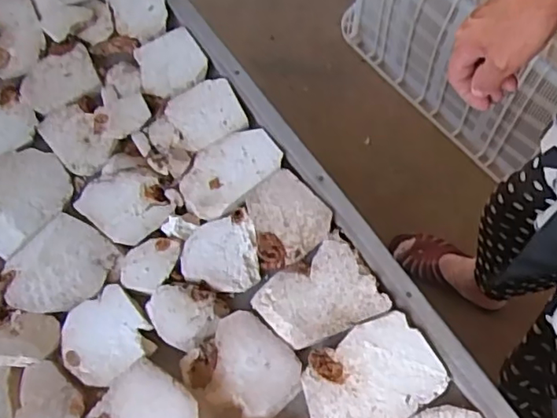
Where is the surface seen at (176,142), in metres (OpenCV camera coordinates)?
(-0.090, -0.059, 0.505)

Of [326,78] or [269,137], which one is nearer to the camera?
[269,137]

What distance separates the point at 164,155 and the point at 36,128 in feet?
0.412

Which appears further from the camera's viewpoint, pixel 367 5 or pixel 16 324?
pixel 367 5

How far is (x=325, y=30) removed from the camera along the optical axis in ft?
4.334

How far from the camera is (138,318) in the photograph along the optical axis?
1.453 feet

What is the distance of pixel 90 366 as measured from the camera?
0.434 metres

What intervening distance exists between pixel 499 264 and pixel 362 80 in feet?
2.054

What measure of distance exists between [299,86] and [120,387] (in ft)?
2.924

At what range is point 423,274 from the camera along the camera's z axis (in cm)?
104.4

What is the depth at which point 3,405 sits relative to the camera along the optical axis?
1.389ft

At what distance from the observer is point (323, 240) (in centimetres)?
45.4

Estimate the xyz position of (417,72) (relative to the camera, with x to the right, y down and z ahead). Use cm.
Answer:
(28.4, -28.0, 116.9)

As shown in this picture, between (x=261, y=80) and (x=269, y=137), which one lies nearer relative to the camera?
(x=269, y=137)

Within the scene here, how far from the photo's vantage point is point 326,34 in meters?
1.316

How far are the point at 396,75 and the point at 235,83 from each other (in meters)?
0.798

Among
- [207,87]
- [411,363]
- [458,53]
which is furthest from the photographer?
[207,87]

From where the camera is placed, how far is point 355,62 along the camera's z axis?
128.7cm

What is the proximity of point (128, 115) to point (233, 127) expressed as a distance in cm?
9.3

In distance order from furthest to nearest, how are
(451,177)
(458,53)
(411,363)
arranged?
(451,177)
(458,53)
(411,363)

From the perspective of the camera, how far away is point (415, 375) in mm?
409

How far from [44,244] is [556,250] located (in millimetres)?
395

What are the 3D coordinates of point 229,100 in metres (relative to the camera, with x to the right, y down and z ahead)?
(-0.044, -0.097, 0.510)
